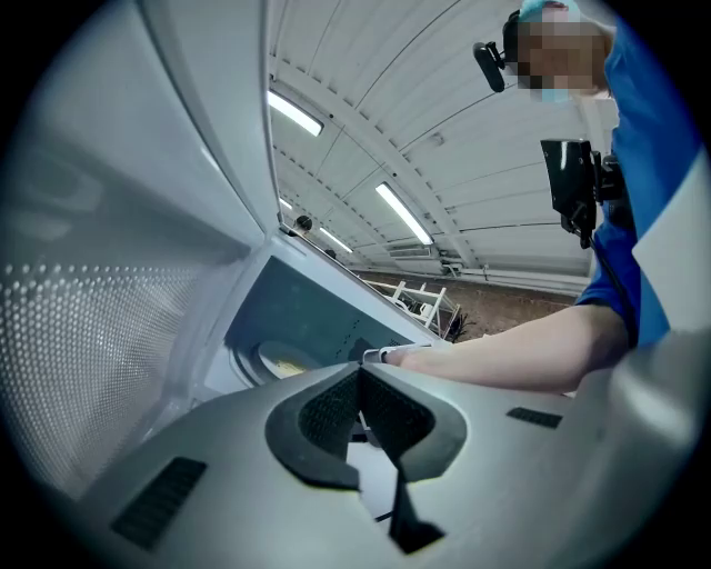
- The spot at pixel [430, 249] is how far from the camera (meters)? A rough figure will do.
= 2.8
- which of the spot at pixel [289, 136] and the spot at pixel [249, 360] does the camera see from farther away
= spot at pixel [289, 136]
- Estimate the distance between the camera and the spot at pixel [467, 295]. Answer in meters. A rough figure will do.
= 2.5
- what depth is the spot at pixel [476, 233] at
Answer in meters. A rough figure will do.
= 2.1
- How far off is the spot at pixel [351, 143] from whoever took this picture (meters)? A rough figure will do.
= 1.8
